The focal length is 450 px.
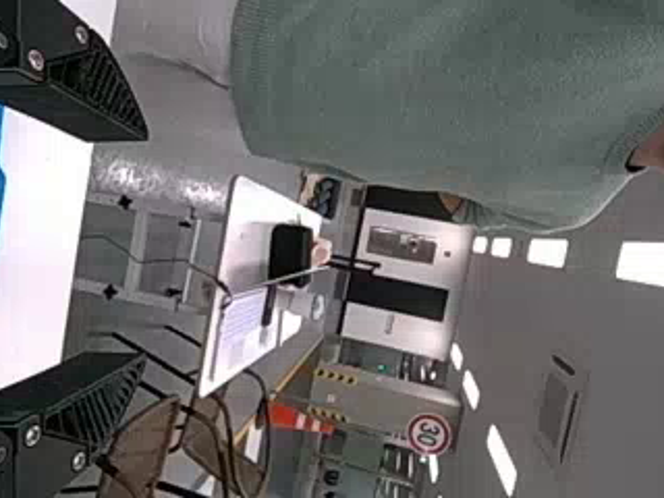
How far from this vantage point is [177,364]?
8.449 ft

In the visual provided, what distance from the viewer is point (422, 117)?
68.8 centimetres

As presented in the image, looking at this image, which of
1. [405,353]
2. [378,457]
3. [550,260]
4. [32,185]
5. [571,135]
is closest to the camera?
[32,185]

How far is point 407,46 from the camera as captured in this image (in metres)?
0.640

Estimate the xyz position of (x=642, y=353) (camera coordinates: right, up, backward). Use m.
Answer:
(1.976, -0.671, -2.984)

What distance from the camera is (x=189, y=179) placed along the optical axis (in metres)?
2.347

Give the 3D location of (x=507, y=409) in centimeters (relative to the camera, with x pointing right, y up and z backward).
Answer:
(198.7, -183.8, -524.6)

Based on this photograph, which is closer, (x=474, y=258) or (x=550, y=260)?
(x=550, y=260)

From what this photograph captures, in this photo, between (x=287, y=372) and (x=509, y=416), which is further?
(x=287, y=372)

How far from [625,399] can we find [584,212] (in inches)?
113.26

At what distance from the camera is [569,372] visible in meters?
3.928

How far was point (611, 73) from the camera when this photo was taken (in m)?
0.610

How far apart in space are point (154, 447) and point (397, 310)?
8.320 meters

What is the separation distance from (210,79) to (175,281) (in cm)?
175.8

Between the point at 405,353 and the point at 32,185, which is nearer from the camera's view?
the point at 32,185

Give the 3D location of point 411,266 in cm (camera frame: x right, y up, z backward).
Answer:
(166.1, -37.0, -962.6)

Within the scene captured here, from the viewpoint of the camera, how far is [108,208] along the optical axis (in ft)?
5.595

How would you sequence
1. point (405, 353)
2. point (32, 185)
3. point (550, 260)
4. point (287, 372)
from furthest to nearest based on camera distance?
point (405, 353)
point (287, 372)
point (550, 260)
point (32, 185)

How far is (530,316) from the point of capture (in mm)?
5214

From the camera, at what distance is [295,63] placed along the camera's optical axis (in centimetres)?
67.8

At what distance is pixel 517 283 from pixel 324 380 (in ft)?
10.910

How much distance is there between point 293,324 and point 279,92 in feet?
4.912

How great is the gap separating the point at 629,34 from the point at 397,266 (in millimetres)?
9166
